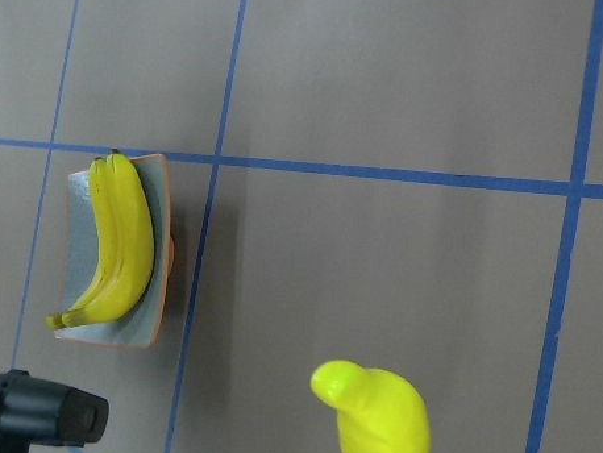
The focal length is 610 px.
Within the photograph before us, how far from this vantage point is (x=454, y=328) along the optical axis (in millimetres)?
477

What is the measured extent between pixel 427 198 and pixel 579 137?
0.129m

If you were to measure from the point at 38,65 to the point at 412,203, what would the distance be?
77.5 centimetres

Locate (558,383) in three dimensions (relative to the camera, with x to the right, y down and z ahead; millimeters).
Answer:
(180, 110, 420)

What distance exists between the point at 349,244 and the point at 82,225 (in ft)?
1.236

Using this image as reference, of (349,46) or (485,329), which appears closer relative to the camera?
(485,329)

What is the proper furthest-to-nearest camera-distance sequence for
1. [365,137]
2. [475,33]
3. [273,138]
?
1. [273,138]
2. [365,137]
3. [475,33]

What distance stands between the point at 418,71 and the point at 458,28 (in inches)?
1.93

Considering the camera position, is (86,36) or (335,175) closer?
(335,175)

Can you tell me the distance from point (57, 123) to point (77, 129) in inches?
2.58

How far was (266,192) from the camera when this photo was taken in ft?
2.077

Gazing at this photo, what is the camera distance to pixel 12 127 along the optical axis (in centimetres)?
106.5

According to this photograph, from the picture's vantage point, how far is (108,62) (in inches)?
34.42

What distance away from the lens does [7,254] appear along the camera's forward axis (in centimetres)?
102.3

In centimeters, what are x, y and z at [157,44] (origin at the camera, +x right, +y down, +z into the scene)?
(-18.8, -23.8, 79.8)

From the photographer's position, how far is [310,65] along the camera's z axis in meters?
0.612

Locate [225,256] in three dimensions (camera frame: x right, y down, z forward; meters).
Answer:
(-0.082, 0.032, 0.664)

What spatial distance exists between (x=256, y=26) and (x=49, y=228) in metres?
0.480

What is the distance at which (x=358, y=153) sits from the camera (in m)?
0.558

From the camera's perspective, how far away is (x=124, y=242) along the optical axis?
68.1 cm

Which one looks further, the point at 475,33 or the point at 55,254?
the point at 55,254

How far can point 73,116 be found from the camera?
0.928 m

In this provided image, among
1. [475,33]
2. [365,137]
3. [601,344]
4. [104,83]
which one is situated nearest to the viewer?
[601,344]
